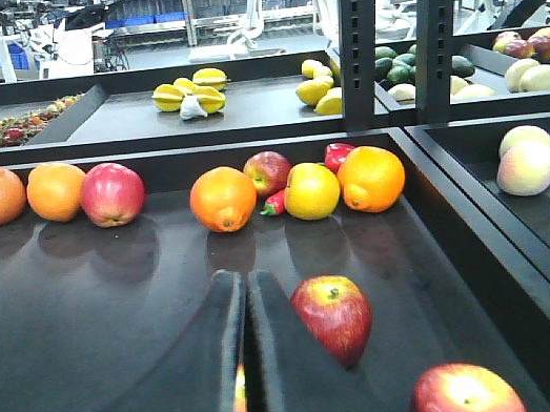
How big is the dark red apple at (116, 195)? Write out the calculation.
True size ≈ 9.4 cm
Edges: (81, 195), (145, 195)
Size in pixels = 145 − 81 = 64 px
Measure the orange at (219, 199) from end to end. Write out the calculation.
True size ≈ 9.1 cm
Edges: (190, 199), (256, 199)
Size in pixels = 256 − 190 = 66 px
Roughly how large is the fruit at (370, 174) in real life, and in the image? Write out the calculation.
True size ≈ 9.4 cm
Edges: (370, 146), (370, 211)
Size in pixels = 211 − 146 = 65 px
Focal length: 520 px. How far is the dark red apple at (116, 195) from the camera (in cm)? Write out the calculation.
Distance = focal length × true size ÷ size in pixels = 520 × 9.4 ÷ 64 = 76.4 cm
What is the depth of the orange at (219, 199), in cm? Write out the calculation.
Distance = focal length × true size ÷ size in pixels = 520 × 9.1 ÷ 66 = 71.7 cm
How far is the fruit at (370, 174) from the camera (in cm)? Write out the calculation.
Distance = focal length × true size ÷ size in pixels = 520 × 9.4 ÷ 65 = 75.2 cm
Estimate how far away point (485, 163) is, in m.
0.865
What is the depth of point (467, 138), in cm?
86.0
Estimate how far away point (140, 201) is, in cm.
79.9
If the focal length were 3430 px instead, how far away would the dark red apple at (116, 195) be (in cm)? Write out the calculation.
Distance = focal length × true size ÷ size in pixels = 3430 × 9.4 ÷ 64 = 503.8 cm
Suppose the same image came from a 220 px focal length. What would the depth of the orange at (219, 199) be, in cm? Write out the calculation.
Distance = focal length × true size ÷ size in pixels = 220 × 9.1 ÷ 66 = 30.3 cm
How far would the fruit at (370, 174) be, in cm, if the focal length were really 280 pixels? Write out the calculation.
Distance = focal length × true size ÷ size in pixels = 280 × 9.4 ÷ 65 = 40.5 cm
